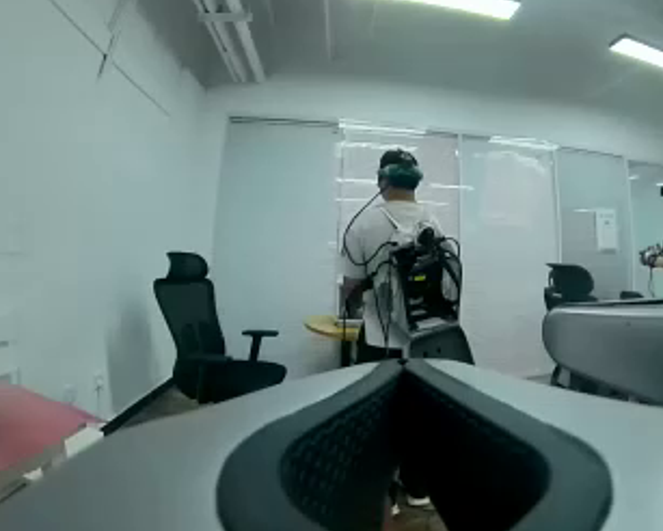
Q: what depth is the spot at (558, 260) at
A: Approximately 2.9 m.
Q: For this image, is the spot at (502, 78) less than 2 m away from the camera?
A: nope
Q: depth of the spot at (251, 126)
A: That's 2.8 m.
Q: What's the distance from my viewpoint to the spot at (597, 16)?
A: 1.9 m, roughly.
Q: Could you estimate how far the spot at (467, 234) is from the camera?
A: I'd say 2.9 m.
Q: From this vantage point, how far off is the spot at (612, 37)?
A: Roughly 2.1 m.
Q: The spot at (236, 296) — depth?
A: About 2.9 m from the camera.
